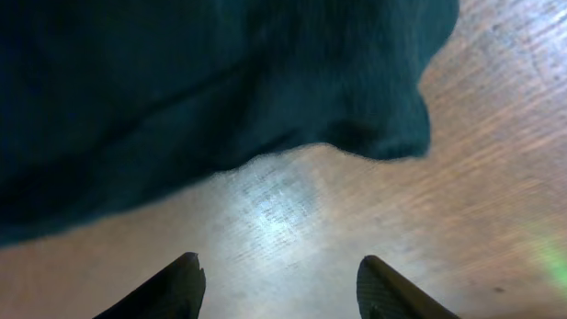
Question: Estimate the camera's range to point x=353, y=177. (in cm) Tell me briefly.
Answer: 10.4 cm from the camera.

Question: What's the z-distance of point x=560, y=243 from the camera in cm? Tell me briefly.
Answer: I'd estimate 11.2 cm.

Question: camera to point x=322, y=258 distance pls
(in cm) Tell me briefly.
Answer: 13.9 cm from the camera.

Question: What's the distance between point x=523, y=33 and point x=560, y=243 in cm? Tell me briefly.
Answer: My estimate is 8.9 cm.

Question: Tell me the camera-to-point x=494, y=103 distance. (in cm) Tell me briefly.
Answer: The camera is 8.1 cm from point x=494, y=103.

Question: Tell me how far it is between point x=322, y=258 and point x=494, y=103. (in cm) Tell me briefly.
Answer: Estimated: 9.3 cm.

